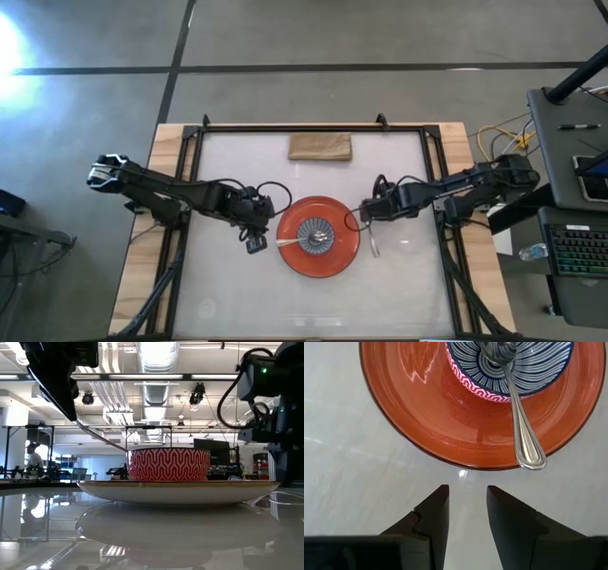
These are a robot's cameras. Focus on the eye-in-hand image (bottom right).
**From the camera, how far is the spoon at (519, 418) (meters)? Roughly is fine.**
0.15m

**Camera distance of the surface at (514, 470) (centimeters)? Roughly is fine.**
24cm

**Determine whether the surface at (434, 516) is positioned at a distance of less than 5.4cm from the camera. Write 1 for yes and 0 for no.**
0

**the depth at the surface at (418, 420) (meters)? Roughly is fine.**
0.22m

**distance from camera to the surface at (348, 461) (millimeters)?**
222mm

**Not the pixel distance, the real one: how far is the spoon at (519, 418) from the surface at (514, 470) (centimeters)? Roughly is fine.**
10cm

